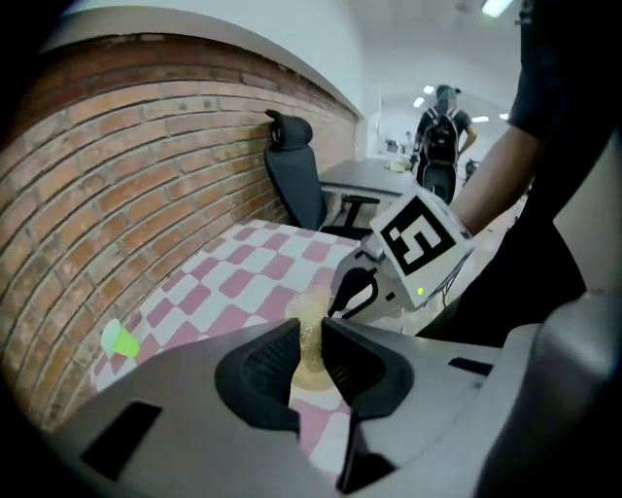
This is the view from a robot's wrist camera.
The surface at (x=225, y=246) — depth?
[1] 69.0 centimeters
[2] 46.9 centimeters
[2] 46.9 centimeters
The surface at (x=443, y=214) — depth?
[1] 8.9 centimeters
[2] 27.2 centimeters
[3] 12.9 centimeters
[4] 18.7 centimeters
[1] 8.9 centimeters
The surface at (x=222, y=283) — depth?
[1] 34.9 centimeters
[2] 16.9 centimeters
[1] 34.9 centimeters
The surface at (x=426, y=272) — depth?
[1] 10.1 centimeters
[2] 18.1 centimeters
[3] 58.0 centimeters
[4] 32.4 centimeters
[1] 10.1 centimeters
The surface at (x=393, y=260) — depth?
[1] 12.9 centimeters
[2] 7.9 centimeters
[1] 12.9 centimeters
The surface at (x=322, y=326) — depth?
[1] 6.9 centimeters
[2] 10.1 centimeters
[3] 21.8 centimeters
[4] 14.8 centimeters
[2] 10.1 centimeters
